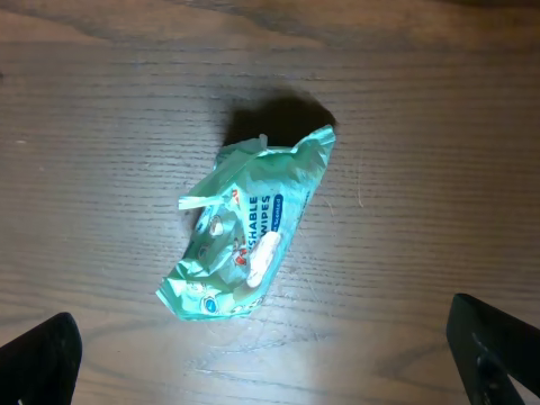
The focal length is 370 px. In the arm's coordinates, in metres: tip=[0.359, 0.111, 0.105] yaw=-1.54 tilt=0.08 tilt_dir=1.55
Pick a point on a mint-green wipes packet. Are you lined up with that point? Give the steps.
Mint-green wipes packet: at (245, 230)
Where the gripper would land: (266, 214)
Gap right in the picture ≈ -0.009 m
Gap up in the picture ≈ -0.007 m
Picture right, in the arm's axes = (cos(yaw), sin(yaw)) = (cos(-1.54), sin(-1.54)) = (0.031, -1.000)
Picture up, in the arm's axes = (-sin(yaw), cos(yaw)) = (1.000, 0.031)
Move = gap right × picture right + gap up × picture up = -0.009 × (0.031, -1.000) + (-0.007) × (1.000, 0.031) = (-0.007, 0.009) m
Goal = tip + move = (0.359, 0.111) + (-0.007, 0.009) = (0.352, 0.120) m
Distance to move = √((-0.007)² + 0.009²) = 0.011 m
Lined up (within 0.02 m)? 0.011 < 0.02, so yes
